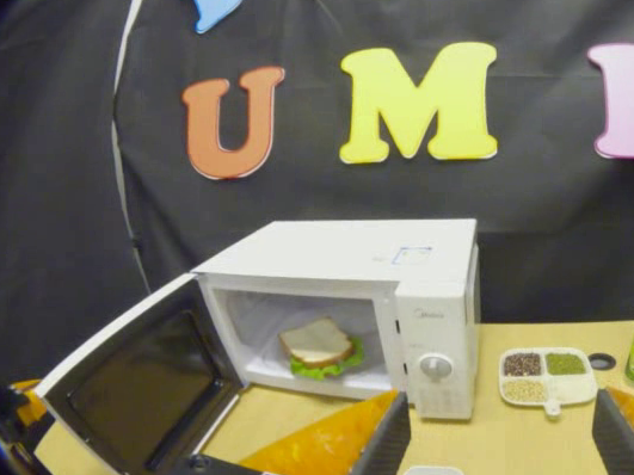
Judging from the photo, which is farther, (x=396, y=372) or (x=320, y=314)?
(x=320, y=314)

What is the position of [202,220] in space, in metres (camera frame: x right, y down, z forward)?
(-0.346, -0.056, 1.090)

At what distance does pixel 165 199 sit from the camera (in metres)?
1.141

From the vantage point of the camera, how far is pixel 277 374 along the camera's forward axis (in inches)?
24.36

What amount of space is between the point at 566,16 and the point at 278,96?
71.5 cm

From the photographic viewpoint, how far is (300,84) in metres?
0.883

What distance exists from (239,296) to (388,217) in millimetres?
422

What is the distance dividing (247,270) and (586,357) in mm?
593

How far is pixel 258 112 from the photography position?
0.943 m

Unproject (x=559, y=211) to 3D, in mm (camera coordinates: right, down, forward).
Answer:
(513, -68, 699)

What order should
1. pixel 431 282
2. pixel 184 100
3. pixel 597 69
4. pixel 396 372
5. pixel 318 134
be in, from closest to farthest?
1. pixel 431 282
2. pixel 396 372
3. pixel 597 69
4. pixel 318 134
5. pixel 184 100

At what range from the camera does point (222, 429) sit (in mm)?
542

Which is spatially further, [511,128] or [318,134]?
[318,134]

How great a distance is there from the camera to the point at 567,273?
2.365ft

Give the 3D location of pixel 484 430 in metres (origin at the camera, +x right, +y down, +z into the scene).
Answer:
(0.202, 0.307, 0.431)

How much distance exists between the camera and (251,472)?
8.3cm

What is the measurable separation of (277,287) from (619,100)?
78.4 centimetres

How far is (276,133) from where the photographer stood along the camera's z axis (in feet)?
3.069

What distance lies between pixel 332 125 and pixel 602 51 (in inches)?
25.38

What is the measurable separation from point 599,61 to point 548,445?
84.9cm

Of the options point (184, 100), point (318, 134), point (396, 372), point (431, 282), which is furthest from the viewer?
point (184, 100)

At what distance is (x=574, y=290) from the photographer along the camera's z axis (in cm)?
72.1

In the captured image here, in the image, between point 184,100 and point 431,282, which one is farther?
point 184,100
